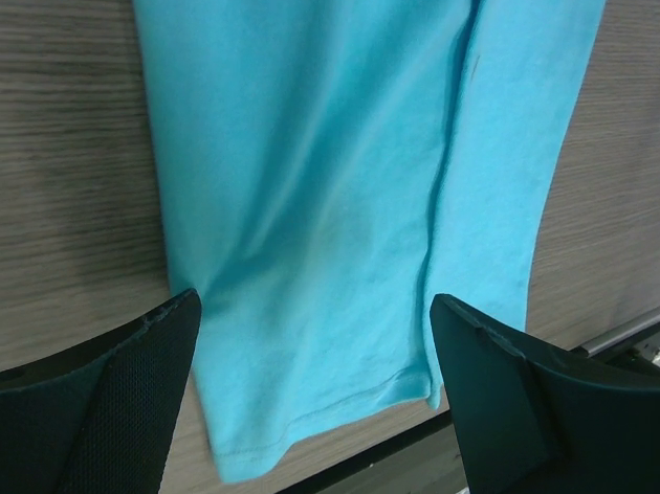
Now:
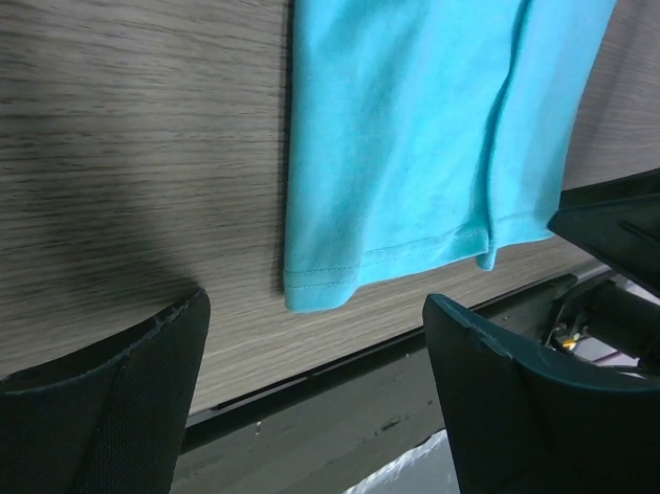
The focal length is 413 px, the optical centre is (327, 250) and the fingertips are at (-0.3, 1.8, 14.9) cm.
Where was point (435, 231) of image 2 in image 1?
[370, 384]
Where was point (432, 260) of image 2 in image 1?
[369, 408]
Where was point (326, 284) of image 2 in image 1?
[249, 460]
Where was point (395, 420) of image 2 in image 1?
out of view
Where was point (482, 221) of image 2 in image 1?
[423, 366]
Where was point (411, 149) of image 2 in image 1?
[325, 336]
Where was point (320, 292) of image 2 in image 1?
[245, 466]
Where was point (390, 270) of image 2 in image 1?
[323, 426]
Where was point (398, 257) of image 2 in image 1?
[330, 415]
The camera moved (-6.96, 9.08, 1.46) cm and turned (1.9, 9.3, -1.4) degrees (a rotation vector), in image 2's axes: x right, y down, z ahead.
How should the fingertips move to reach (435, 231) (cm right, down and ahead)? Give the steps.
Same point in image 1: (370, 384)
Lens distortion: small
Corrected for the turn = (370, 384) rotated by (-1.9, -9.3, 1.4) degrees = (299, 399)
Parallax in y = 399 − 231 = 168 px
Pixels from centre = 399 − 250 = 149 px
Depth = (focal length × move down − pixels from centre × move ahead) / parallax = (413 × 9.08 − 149 × 1.46) / 168 = (3750.04 − 217.54) / 168 = 3532.5 / 168 = 21.0 cm
Right of the camera = (x − centre x) × depth / focal length = (435 − 327) × 21.0 / 413 = 5.5 cm
Down from the camera = (y − centre y) × depth / focal length = (231 − 250) × 21.0 / 413 = -1.0 cm
From the fingertips = (right, down, depth) − fingertips = (5.5, -1.0, 21.0) − (-0.3, 1.8, 14.9) = (5.8, -2.8, 6.1) cm
Between the fingers? no
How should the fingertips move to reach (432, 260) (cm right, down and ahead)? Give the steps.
Same point in image 1: (369, 408)
Lens distortion: small
Corrected for the turn = (369, 408) rotated by (-1.9, -9.3, 1.4) degrees = (298, 424)
Parallax in y = 424 − 260 = 164 px
Pixels from centre = 424 − 250 = 174 px
Depth = (focal length × move down − pixels from centre × move ahead) / parallax = (413 × 9.08 − 174 × 1.46) / 164 = (3750.04 − 254.04) / 164 = 3496 / 164 = 21.3 cm
Right of the camera = (x − centre x) × depth / focal length = (432 − 327) × 21.3 / 413 = 5.4 cm
Down from the camera = (y − centre y) × depth / focal length = (260 − 250) × 21.3 / 413 = 0.5 cm
From the fingertips = (right, down, depth) − fingertips = (5.4, 0.5, 21.3) − (-0.3, 1.8, 14.9) = (5.7, -1.3, 6.4) cm
Between the fingers? no
